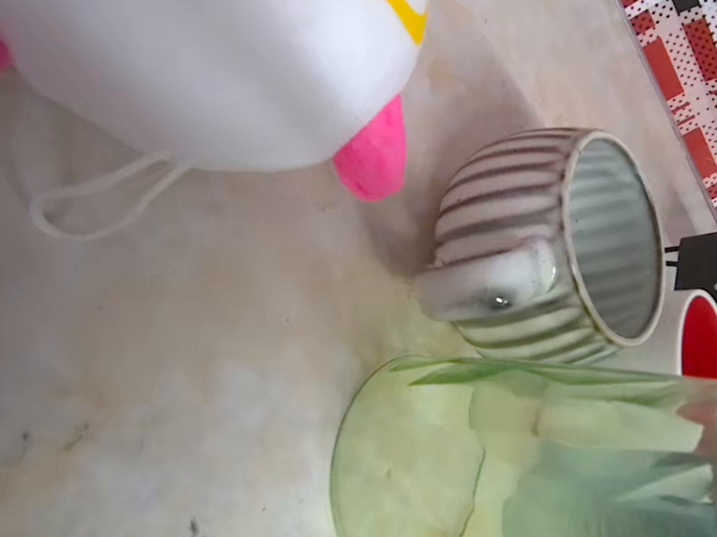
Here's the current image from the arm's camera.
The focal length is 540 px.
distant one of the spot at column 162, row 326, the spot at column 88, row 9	The spot at column 162, row 326
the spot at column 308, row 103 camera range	0.132 meters
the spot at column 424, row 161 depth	0.249 meters
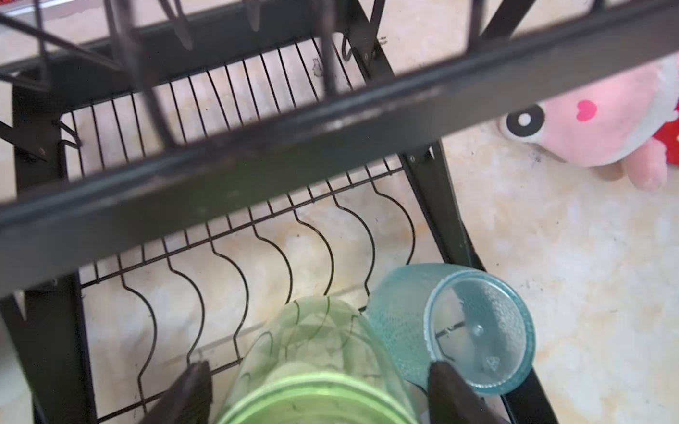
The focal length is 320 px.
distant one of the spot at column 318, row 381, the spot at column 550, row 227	The spot at column 550, row 227
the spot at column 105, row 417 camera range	0.217 meters
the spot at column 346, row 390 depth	0.089 meters
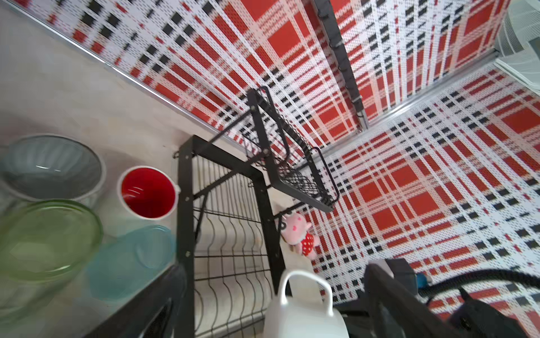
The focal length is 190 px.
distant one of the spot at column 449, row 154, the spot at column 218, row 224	The spot at column 449, row 154
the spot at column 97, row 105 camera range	0.359 meters
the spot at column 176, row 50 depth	0.480 meters
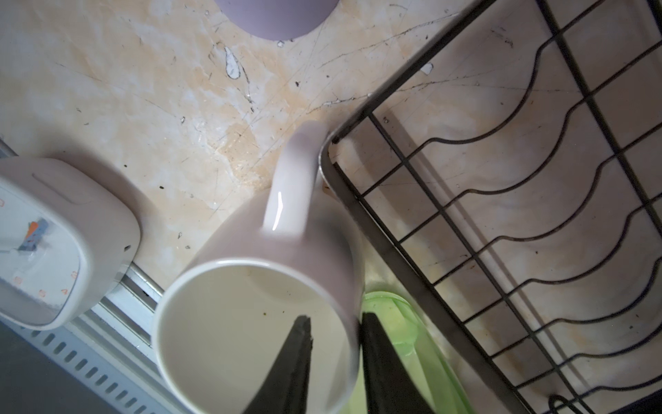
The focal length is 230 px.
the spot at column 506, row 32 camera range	0.131 meters
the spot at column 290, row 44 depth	0.139 meters
